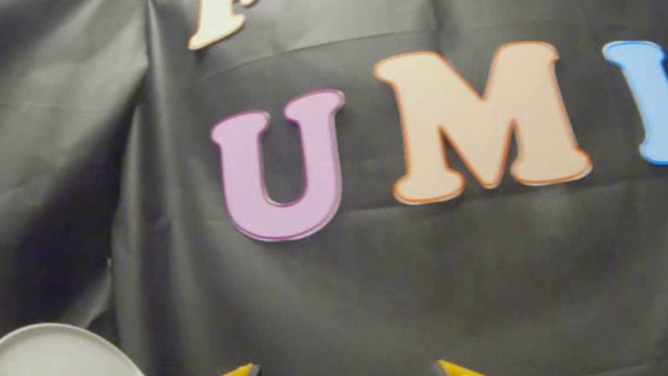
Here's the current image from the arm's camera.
**Question:** Find the depth of point [242, 78]. Report lengths in cm. A rough figure will do. Tell me briefly.
**Answer:** That's 82 cm.

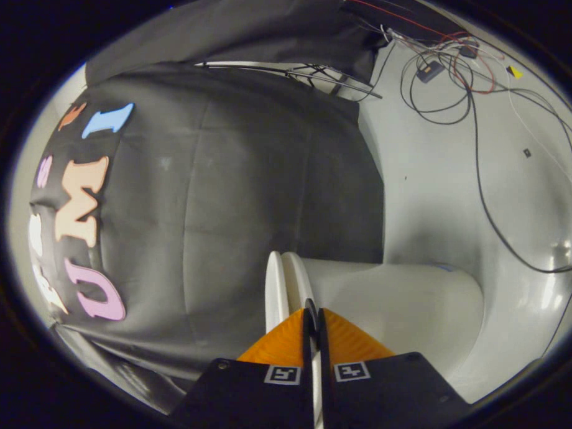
**Question:** Find the depth of point [356, 85]. Report lengths in cm. A rough figure will do. Tell me briefly.
**Answer:** That's 71 cm.

